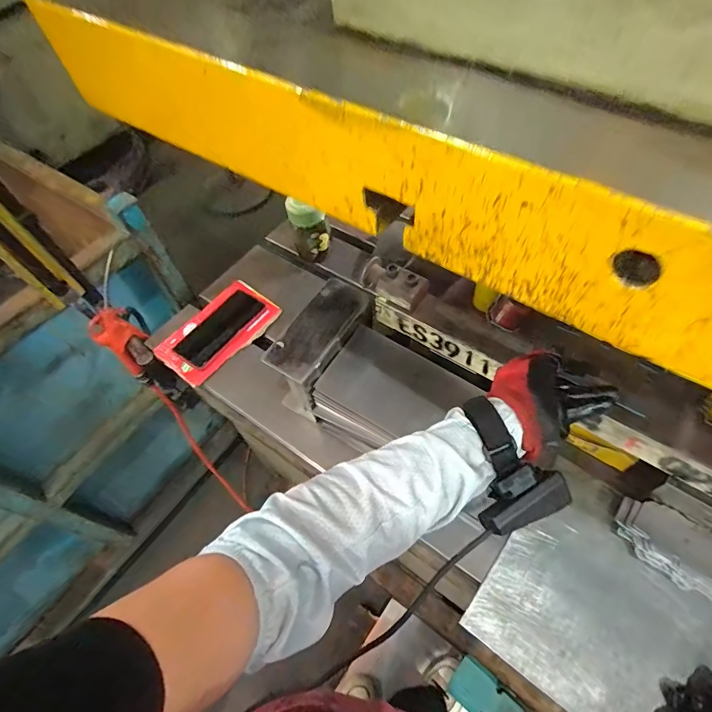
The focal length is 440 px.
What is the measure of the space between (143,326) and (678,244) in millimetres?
1001

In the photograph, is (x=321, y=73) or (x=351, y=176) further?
(x=321, y=73)

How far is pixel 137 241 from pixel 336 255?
0.42 meters

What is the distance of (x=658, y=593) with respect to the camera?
1.624 feet

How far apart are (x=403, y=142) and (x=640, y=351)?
17.9 cm

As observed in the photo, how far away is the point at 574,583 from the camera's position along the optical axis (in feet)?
1.68

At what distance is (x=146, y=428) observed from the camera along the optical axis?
1.26m

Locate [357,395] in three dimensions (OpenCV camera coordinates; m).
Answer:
(0.003, 0.055, 0.612)

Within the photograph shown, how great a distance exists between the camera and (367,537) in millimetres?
307

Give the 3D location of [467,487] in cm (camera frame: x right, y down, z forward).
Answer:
(8.8, 10.2, 33.4)

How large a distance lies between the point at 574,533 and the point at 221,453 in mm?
1426

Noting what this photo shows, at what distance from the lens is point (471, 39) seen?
251 millimetres

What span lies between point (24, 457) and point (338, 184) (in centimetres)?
112.2

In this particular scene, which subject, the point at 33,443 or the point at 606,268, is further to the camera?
the point at 33,443

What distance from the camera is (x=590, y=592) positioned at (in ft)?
1.65

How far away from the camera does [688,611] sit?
0.48 m

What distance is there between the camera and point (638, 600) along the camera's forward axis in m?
0.49

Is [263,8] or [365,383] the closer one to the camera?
[263,8]

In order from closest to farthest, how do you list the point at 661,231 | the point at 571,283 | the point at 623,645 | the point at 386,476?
the point at 661,231 → the point at 571,283 → the point at 386,476 → the point at 623,645

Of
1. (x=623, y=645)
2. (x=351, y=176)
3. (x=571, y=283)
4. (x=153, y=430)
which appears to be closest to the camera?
(x=571, y=283)

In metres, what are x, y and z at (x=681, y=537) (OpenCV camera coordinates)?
(0.395, 0.220, 0.501)

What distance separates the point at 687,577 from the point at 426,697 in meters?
0.87

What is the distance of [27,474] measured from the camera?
1080mm
